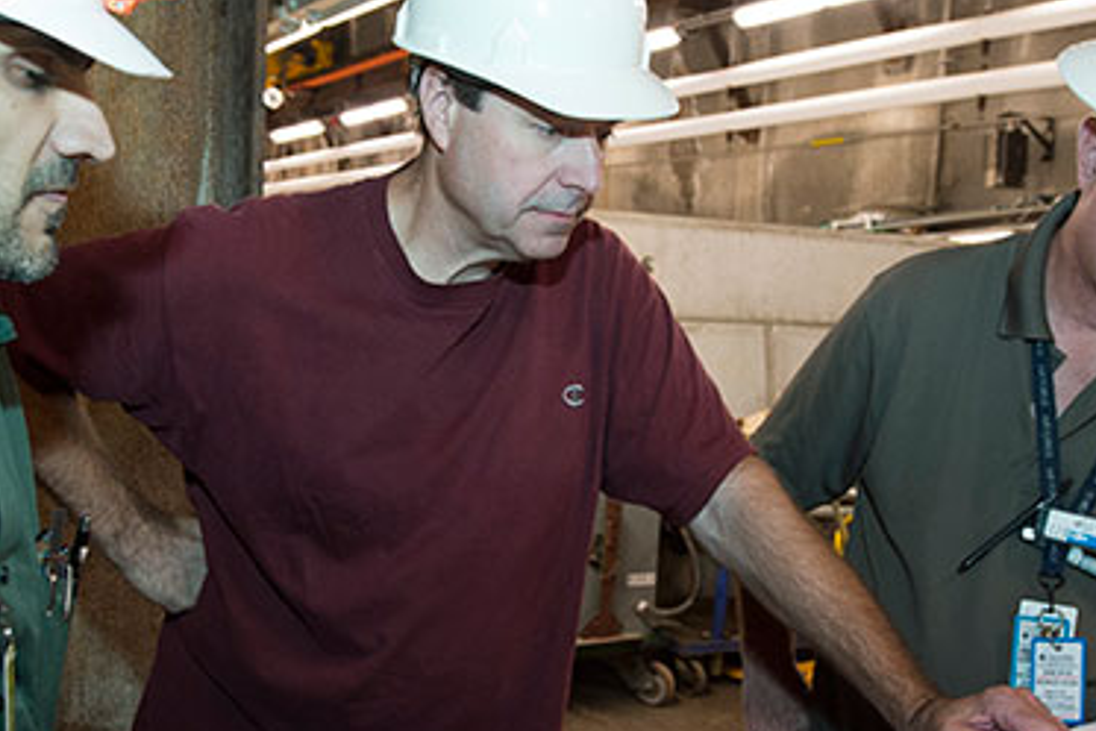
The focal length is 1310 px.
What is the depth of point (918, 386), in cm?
123.7
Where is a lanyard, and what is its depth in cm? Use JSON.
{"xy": [1053, 453], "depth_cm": 116.1}
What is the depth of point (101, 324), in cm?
111.7
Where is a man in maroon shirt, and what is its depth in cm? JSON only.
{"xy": [436, 435], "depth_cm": 109.8}
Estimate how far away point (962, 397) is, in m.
1.216
